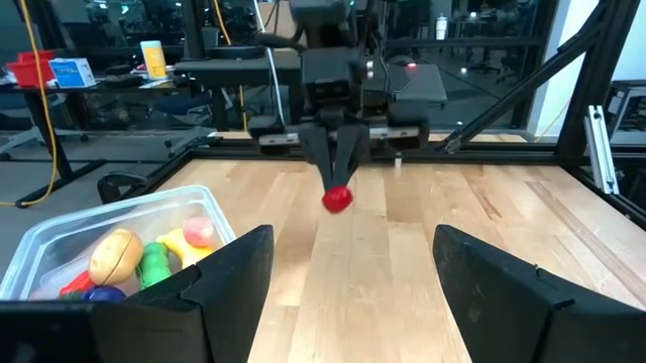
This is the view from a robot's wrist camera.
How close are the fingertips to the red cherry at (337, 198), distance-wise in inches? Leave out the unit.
6.1
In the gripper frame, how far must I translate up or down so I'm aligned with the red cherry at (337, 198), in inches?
1.8 down
